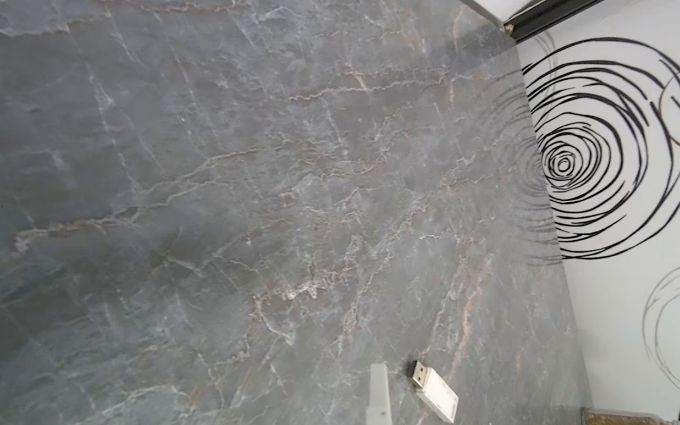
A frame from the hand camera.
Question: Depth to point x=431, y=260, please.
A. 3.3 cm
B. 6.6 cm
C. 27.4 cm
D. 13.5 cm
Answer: C. 27.4 cm

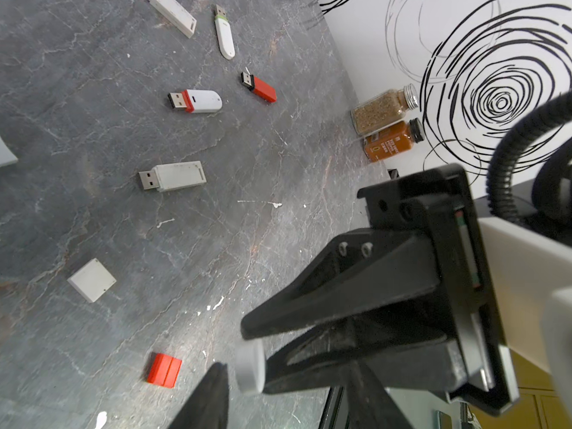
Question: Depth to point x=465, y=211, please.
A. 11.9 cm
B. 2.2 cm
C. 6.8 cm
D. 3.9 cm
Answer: A. 11.9 cm

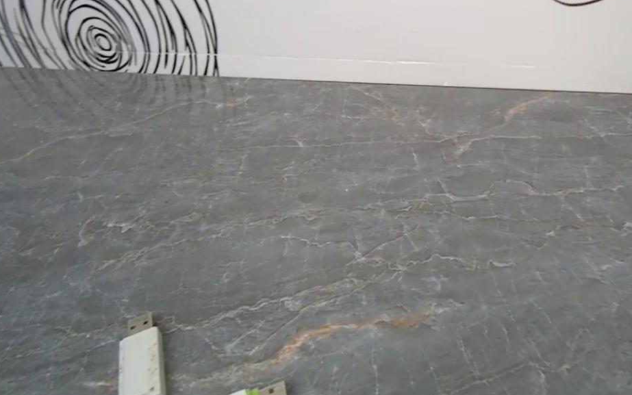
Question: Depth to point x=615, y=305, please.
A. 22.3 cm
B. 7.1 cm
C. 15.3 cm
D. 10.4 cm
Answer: A. 22.3 cm

